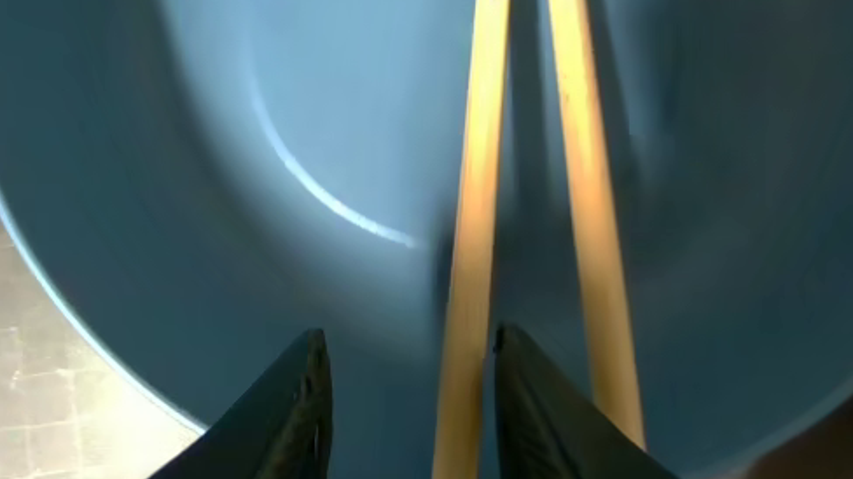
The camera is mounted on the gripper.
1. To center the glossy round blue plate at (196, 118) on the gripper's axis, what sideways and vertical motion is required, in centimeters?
left: 5.3 centimeters, then up: 2.2 centimeters
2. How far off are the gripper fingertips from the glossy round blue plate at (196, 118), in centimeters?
8.7 centimeters
